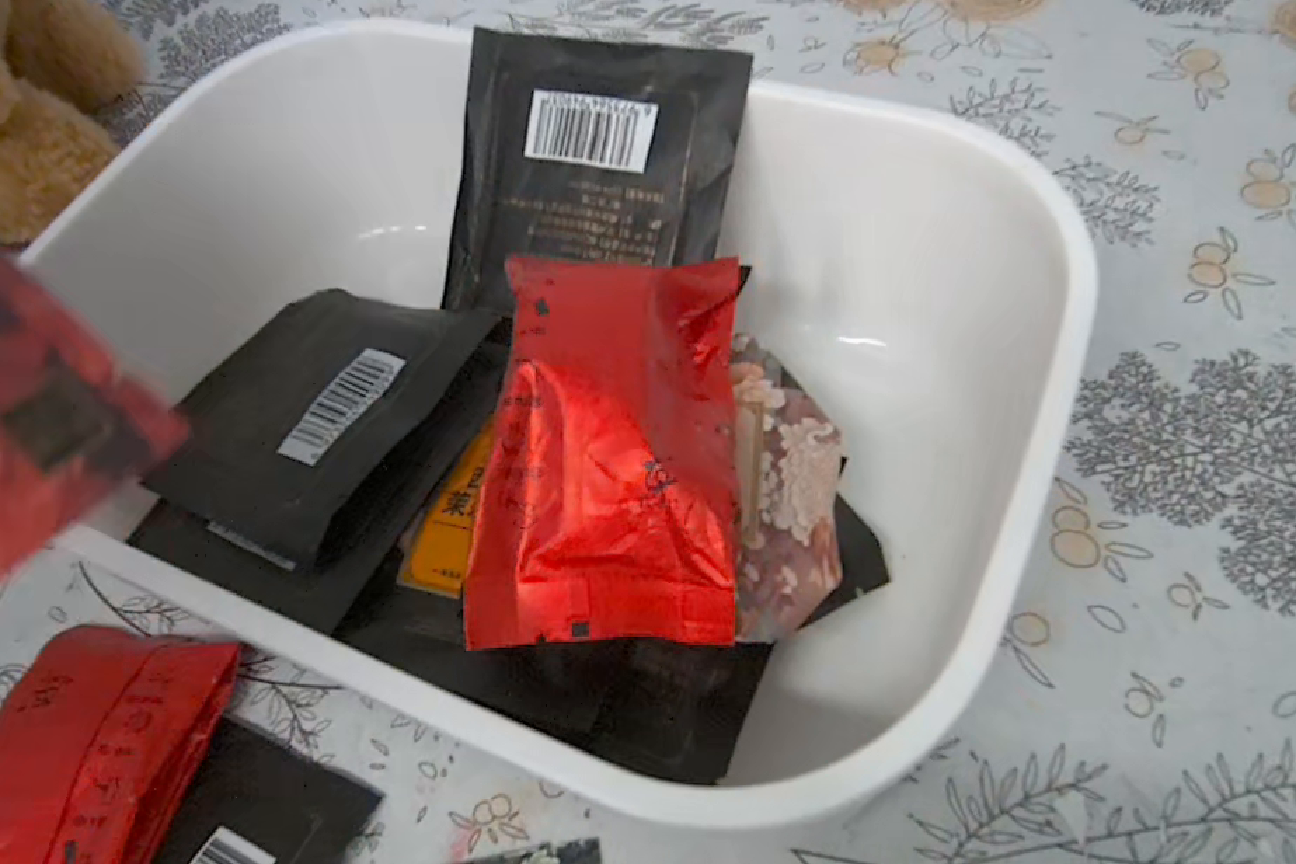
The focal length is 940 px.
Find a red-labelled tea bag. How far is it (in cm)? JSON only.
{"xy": [610, 477], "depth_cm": 18.1}
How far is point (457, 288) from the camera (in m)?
0.257
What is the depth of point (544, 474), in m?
0.183
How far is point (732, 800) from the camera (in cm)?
14.3
